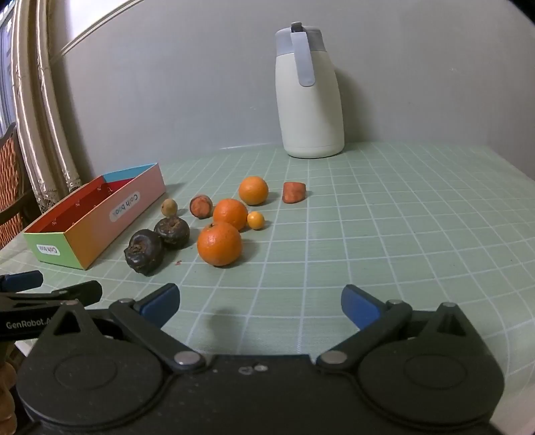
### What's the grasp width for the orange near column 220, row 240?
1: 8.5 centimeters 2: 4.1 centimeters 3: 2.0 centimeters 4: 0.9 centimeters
2

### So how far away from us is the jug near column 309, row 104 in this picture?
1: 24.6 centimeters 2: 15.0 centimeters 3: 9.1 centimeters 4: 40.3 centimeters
4

